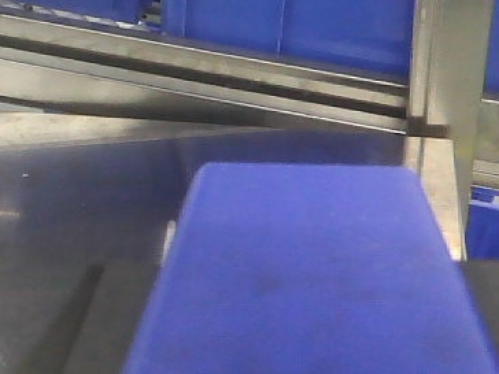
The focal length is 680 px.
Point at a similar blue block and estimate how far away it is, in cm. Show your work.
Location: (313, 341)
Edges: (143, 319), (479, 319)
Size in pixels = 479 − 143 = 336 px
Real size ≈ 4.1 cm
Distance from the camera = focal length × real size / size in pixels = 680 × 4.1 / 336 = 8.3 cm
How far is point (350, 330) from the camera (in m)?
0.081
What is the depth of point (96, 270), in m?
0.107
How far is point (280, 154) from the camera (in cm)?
58.3
